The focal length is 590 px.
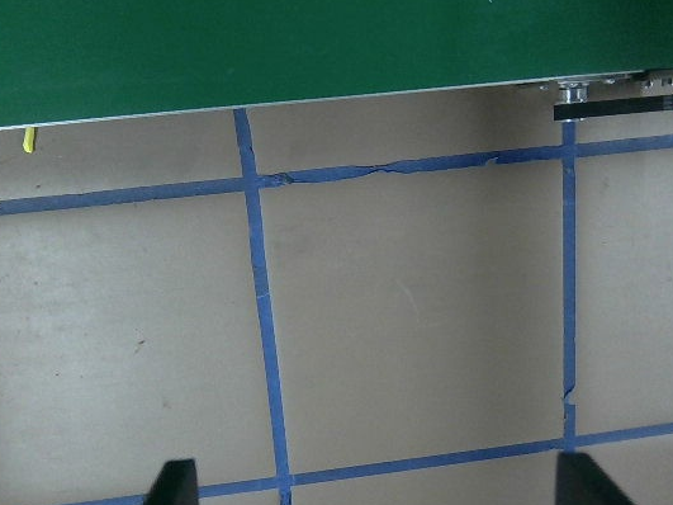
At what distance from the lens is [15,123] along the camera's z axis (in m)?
0.34

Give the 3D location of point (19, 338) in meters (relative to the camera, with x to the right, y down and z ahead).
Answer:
(-0.236, 0.064, 0.433)

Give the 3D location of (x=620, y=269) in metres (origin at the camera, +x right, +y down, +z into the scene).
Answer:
(0.227, 0.014, 0.470)

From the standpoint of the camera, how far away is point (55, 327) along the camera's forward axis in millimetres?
434

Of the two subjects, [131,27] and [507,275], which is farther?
[507,275]

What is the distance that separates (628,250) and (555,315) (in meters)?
0.08

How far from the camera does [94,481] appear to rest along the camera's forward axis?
460 millimetres

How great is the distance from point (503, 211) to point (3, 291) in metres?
0.38

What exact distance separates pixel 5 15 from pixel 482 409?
0.43 meters

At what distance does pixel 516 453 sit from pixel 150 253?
34.0 cm

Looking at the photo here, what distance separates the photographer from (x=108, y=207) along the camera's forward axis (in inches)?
16.57

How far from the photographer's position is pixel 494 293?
1.521 feet

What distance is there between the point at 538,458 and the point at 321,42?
14.89 inches

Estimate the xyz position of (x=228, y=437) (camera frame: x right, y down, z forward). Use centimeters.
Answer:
(-8.6, 14.7, 46.4)

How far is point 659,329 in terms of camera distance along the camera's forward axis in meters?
0.48

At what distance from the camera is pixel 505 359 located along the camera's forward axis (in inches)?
18.71

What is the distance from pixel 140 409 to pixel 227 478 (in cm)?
9.1

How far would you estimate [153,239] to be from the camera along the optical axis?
1.406 feet

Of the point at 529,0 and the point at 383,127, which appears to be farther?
the point at 383,127

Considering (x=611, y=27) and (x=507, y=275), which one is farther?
(x=507, y=275)

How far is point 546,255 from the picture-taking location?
462 mm
